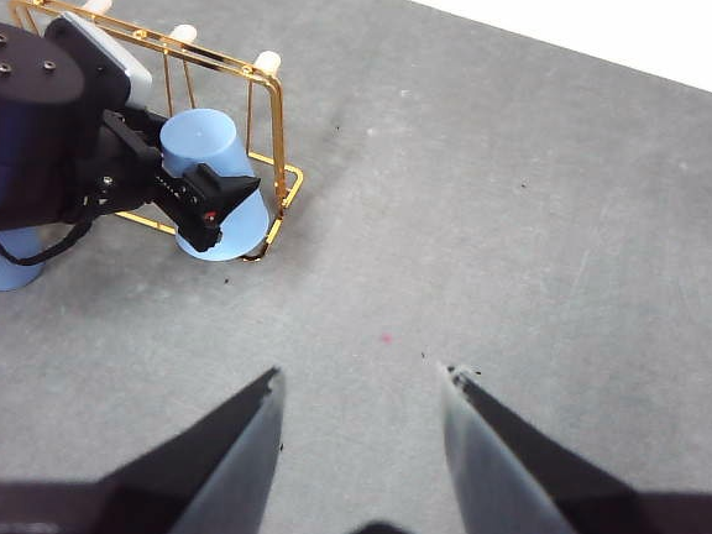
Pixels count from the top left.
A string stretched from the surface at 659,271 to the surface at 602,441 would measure 213 millimetres.
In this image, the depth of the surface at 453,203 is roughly 605 millimetres.
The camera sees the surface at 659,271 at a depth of 586 millimetres.
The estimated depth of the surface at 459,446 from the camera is 113 millimetres.
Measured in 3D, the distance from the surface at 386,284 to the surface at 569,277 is 192 millimetres.
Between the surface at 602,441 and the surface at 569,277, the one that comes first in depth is the surface at 602,441.
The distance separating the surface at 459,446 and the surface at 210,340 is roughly 404 millimetres.
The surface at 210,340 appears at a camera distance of 488 millimetres.
